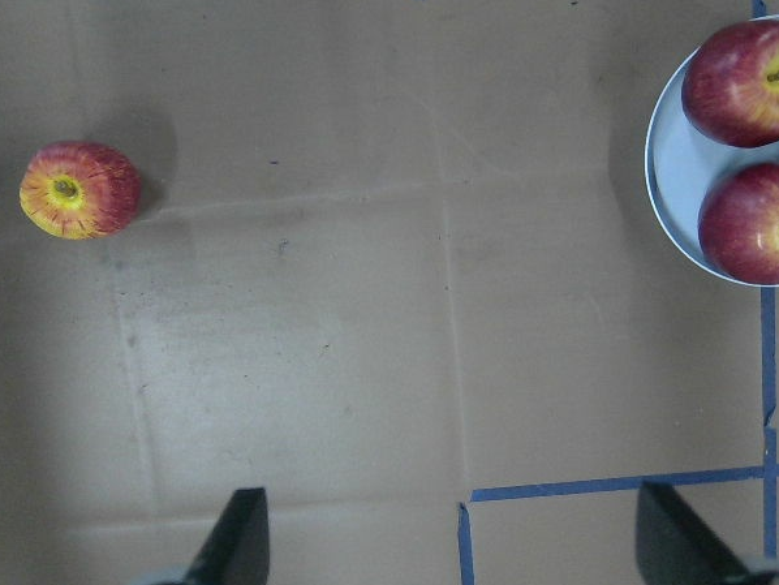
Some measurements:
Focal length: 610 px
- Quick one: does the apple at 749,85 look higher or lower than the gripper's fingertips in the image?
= higher
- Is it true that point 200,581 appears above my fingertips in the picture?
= no
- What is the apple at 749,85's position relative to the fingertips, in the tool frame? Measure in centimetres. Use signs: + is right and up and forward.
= [19.1, 15.4, 21.7]
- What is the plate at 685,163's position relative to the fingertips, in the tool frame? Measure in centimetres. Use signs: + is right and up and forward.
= [18.5, 11.4, 28.2]
